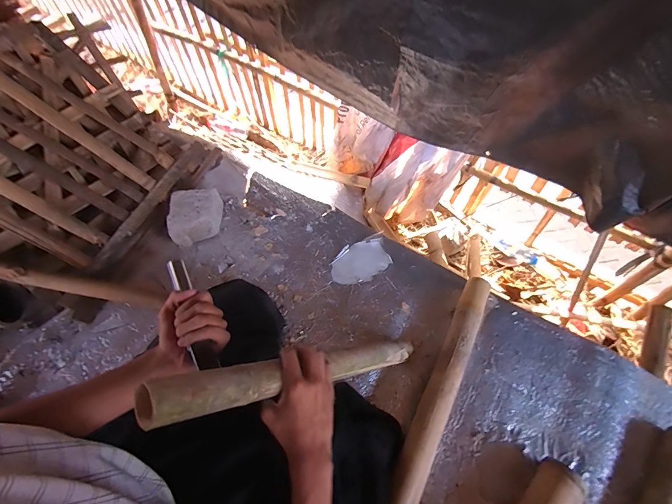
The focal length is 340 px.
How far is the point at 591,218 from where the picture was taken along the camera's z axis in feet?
3.26

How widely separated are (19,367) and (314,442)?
0.66 m

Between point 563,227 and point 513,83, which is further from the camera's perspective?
point 563,227

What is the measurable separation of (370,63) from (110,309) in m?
0.95

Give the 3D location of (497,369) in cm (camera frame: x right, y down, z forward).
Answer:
(34.7, 25.3, 72.4)

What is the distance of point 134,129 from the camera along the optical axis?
3.007ft

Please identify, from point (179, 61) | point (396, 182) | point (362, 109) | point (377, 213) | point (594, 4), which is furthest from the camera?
point (179, 61)

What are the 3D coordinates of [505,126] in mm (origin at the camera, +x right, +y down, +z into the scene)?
(500, -369, 995)

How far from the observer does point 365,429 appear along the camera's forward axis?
0.62 metres

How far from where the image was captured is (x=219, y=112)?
2043mm

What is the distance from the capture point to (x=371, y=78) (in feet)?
3.38

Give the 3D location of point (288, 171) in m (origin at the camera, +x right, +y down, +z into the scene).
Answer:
(-0.232, -0.392, 1.637)

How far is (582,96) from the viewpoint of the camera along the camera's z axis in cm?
82.2

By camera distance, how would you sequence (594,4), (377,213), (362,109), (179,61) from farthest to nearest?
(179,61)
(377,213)
(362,109)
(594,4)

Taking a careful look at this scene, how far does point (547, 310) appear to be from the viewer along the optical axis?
3.957ft

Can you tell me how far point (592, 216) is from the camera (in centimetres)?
99.1

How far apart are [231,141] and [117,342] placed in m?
1.30

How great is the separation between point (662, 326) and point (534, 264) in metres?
0.64

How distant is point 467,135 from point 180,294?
956 millimetres

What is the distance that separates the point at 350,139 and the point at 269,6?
21.43 inches

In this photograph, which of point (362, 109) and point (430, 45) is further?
point (362, 109)

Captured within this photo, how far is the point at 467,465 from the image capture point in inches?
24.78

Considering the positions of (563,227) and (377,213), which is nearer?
(377,213)
